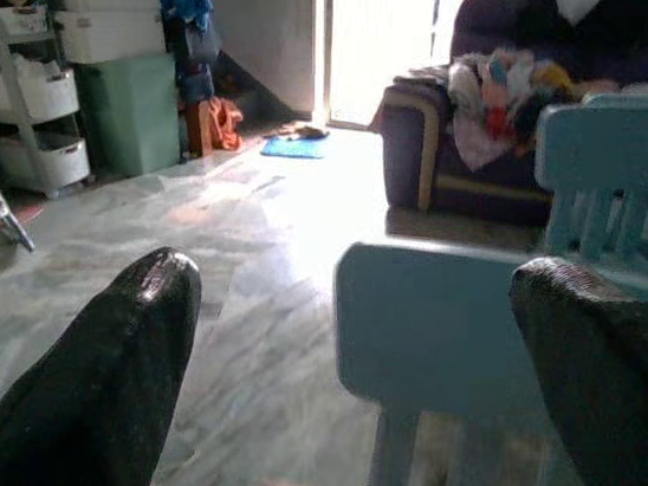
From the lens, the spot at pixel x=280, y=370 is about 126 centimetres away.
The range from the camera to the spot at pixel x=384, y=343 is 53 centimetres.
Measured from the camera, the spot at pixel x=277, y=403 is 117 centimetres away.
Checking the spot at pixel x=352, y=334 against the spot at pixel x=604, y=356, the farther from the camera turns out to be the spot at pixel x=352, y=334.
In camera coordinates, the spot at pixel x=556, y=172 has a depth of 110 centimetres.
